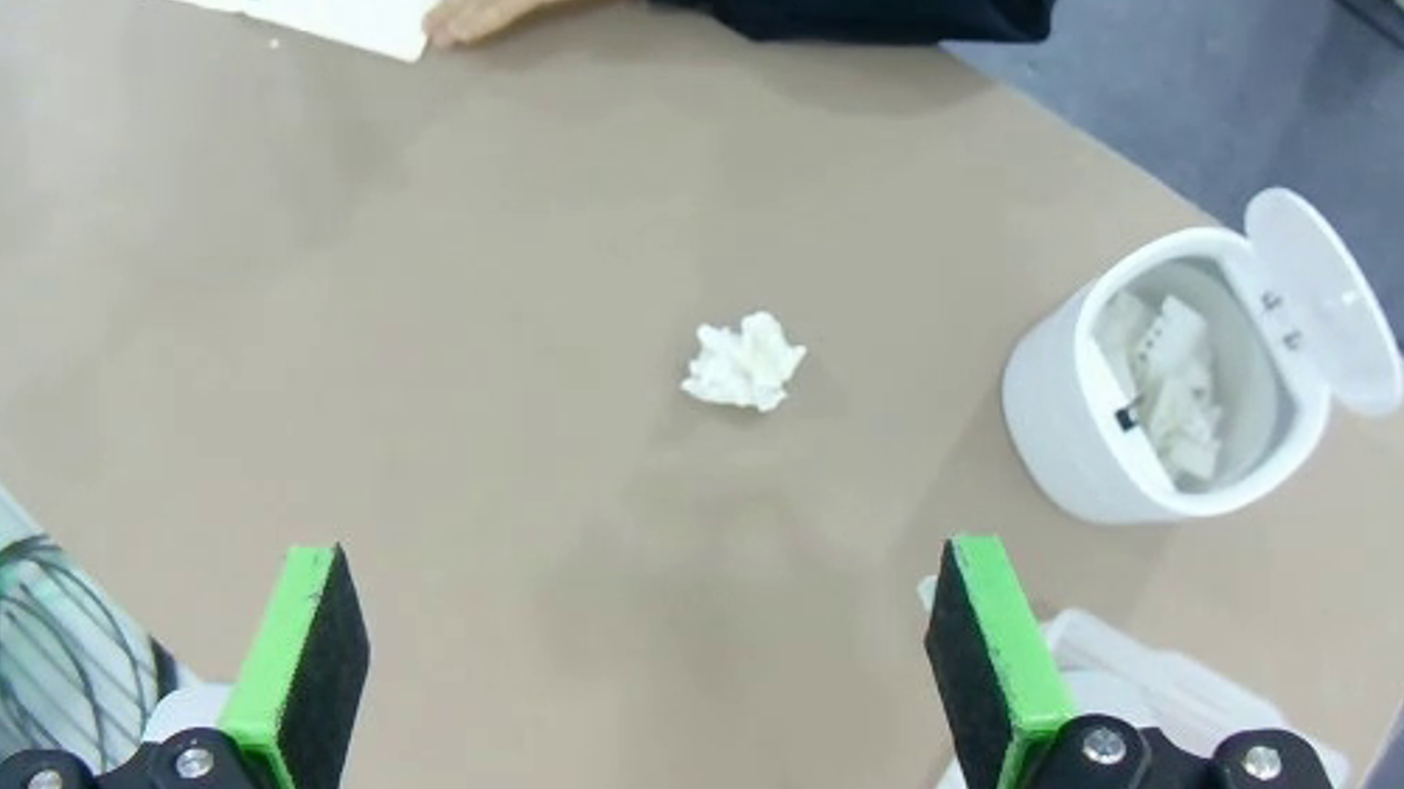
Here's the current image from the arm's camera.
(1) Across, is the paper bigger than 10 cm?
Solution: No.
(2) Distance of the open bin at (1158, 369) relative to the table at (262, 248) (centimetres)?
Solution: 54.4 cm.
